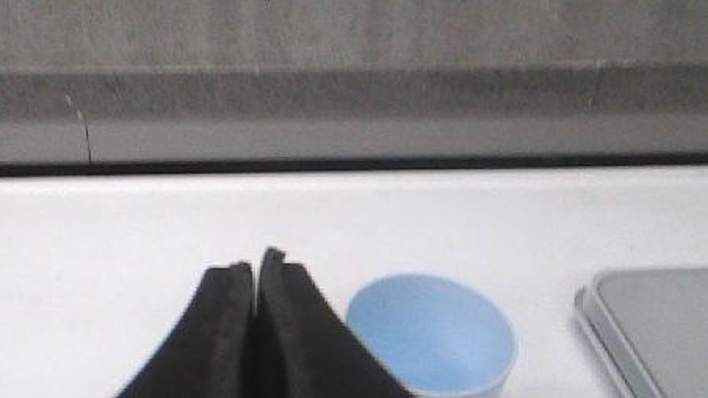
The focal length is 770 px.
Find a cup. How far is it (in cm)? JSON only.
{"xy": [442, 337], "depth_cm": 38.7}
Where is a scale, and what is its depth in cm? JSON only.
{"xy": [668, 329], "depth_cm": 40.4}
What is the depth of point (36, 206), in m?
0.557
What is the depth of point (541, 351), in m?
0.441
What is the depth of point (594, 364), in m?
0.433
